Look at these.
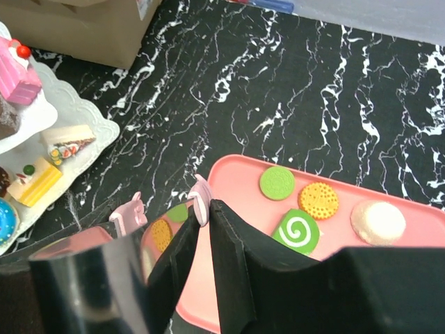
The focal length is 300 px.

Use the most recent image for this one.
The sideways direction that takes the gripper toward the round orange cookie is right.
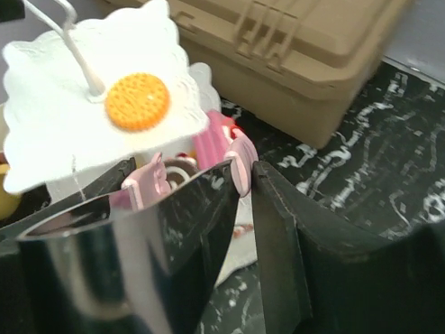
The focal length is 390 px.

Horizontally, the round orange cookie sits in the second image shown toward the left.
